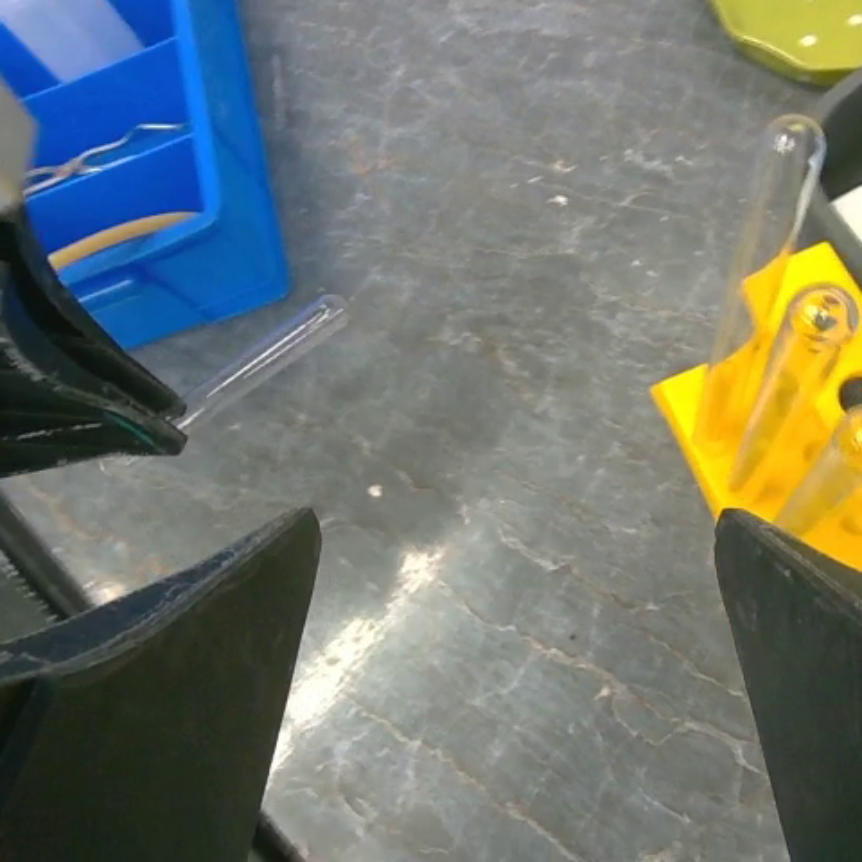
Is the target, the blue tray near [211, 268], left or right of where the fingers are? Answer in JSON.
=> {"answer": "left"}
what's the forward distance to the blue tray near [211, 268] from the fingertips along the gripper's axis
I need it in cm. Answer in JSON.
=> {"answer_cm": 24.1}
